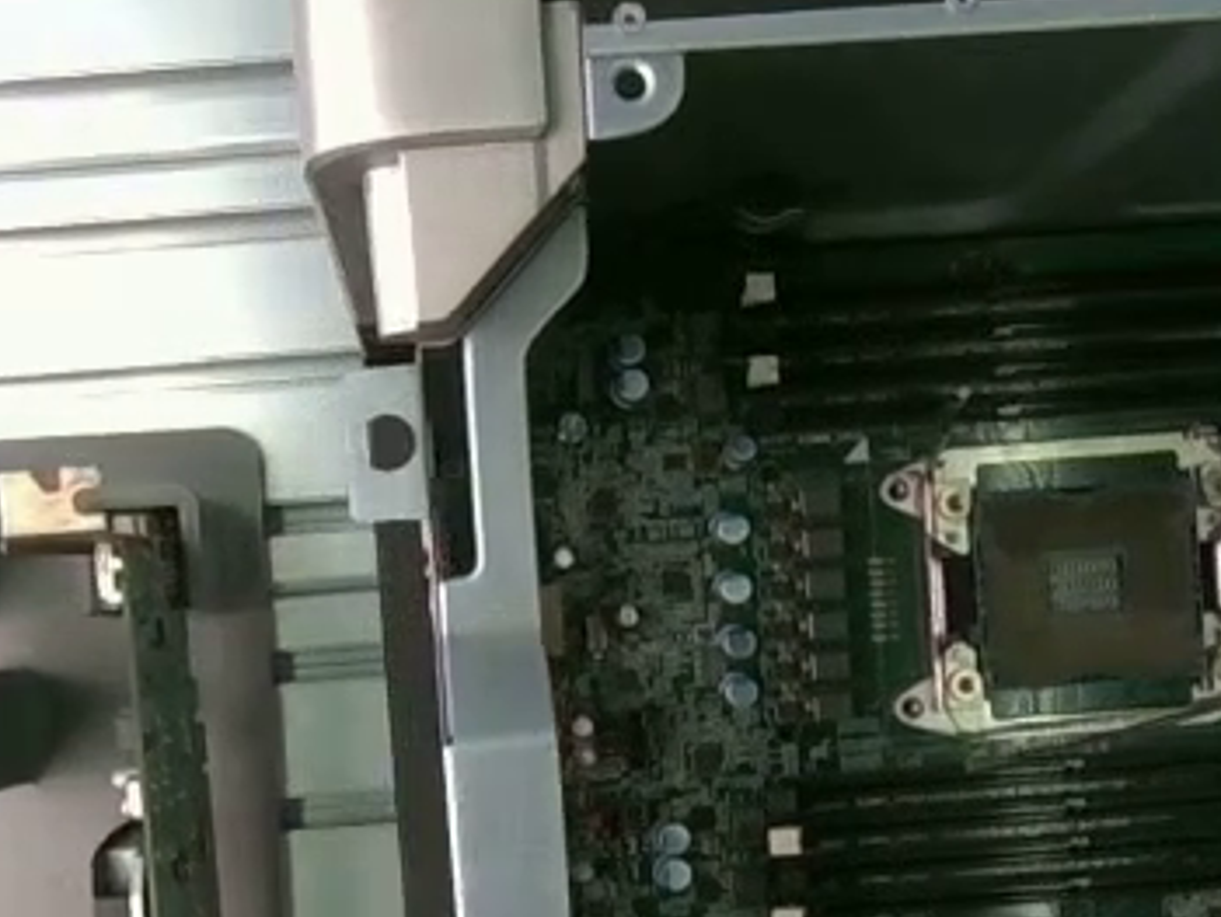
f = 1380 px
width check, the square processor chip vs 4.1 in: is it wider No
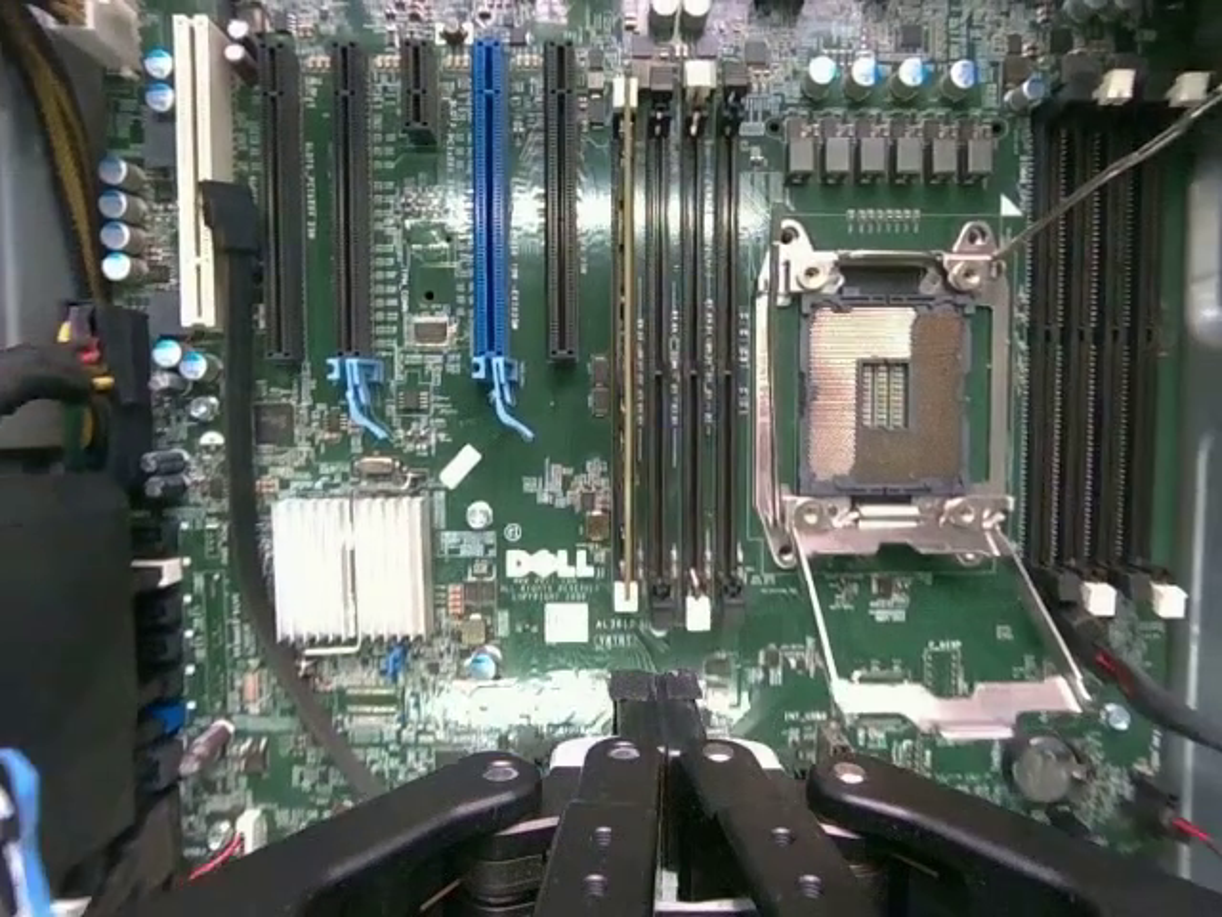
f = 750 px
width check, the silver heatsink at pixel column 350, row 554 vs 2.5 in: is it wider No
